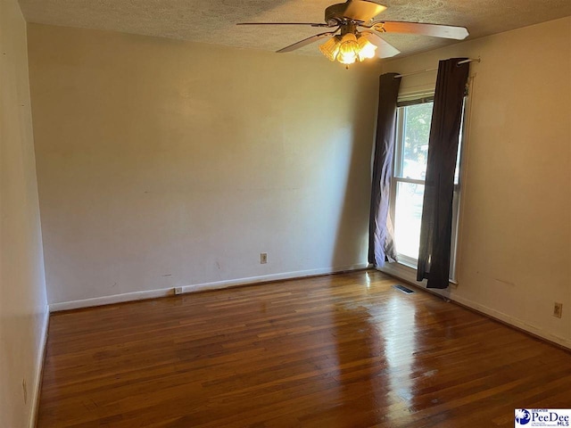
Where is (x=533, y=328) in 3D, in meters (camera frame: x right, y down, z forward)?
(1.90, 0.88, 3.20)

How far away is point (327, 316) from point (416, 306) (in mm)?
859

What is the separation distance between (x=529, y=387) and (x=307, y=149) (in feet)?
9.23

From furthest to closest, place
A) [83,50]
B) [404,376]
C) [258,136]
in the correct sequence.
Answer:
[258,136] → [83,50] → [404,376]

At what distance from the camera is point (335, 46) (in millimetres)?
2186

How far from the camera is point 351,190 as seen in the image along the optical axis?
4.66 m

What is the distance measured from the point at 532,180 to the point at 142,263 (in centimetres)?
331

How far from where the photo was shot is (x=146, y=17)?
302 cm

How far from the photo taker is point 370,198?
15.5ft

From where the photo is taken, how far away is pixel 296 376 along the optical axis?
8.50 ft

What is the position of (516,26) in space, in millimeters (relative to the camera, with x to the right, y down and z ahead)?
(1714, -1395, 3096)

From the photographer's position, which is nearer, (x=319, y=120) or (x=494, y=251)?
(x=494, y=251)

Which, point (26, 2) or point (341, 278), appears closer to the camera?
point (26, 2)

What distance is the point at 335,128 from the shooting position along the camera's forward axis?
4.45m

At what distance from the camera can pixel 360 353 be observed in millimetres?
2893

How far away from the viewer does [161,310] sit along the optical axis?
3.61 metres

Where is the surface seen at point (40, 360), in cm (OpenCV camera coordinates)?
(-154, 92, 262)

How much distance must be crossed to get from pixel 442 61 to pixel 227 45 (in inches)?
75.9

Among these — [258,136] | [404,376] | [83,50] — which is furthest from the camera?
[258,136]

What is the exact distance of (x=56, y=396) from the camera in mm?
2369

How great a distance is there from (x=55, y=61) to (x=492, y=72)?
3.49 m

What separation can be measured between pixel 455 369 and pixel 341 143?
8.49 ft

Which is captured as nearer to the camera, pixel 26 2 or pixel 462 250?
pixel 26 2
